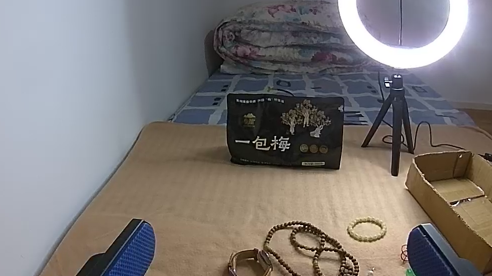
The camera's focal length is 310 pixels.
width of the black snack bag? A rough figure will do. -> roughly 0.14 m
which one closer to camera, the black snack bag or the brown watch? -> the brown watch
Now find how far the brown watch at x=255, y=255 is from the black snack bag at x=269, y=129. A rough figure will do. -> roughly 0.28 m
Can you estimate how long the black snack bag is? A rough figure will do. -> roughly 0.23 m
